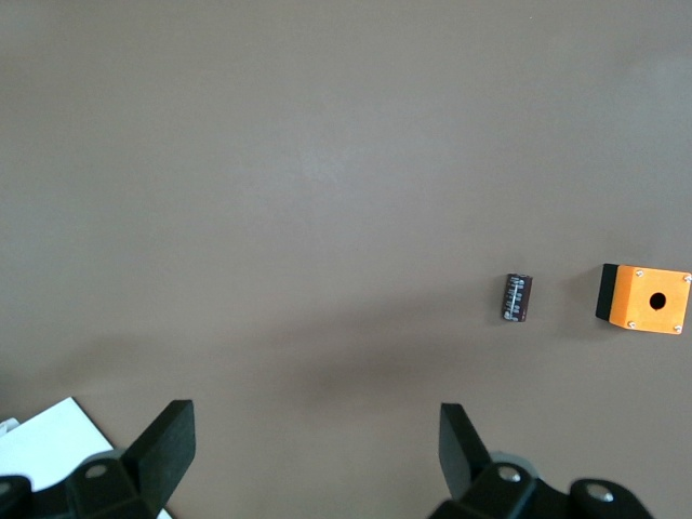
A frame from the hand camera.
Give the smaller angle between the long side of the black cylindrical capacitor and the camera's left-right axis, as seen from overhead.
83°.

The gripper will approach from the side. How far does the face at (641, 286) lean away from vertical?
83°.

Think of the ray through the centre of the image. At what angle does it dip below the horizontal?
85°.

